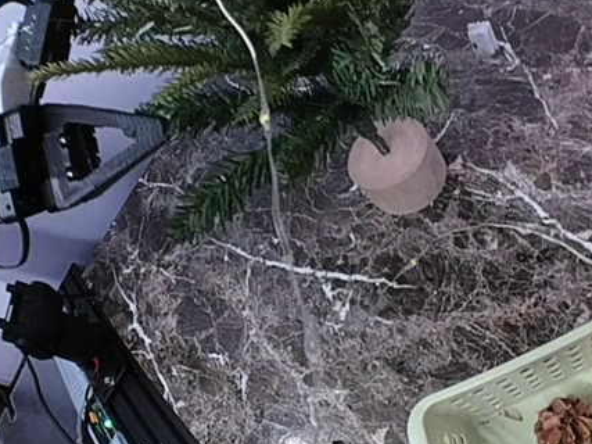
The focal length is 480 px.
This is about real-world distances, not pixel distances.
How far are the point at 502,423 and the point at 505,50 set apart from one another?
35.6cm

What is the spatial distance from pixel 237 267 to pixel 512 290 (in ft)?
0.97

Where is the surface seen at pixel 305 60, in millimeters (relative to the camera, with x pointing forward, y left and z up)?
(280, -5, 99)

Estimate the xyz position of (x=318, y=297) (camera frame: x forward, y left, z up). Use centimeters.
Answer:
(43.5, -2.0, -7.0)

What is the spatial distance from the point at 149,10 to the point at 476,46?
0.35 m

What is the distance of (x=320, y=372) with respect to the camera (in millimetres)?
396

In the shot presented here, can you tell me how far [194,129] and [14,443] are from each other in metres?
0.71

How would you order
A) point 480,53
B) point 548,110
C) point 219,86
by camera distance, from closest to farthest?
point 219,86 → point 548,110 → point 480,53

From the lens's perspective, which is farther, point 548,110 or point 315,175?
point 315,175

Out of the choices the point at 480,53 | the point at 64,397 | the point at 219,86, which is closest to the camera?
the point at 219,86

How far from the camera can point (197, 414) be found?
45.6 cm

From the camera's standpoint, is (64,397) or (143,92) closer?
(64,397)

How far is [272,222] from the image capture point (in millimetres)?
518

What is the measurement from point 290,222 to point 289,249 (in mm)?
32

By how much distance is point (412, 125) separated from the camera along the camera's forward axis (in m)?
0.40

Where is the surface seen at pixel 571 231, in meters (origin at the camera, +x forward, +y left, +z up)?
(0.319, -0.209, -0.006)

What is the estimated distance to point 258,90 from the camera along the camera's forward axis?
0.949ft

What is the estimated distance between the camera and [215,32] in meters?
0.27

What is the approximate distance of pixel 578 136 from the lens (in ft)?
1.13

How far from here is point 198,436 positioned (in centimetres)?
44.2

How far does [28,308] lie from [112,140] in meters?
0.34

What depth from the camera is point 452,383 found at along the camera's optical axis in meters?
0.32

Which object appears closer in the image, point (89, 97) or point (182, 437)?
point (182, 437)
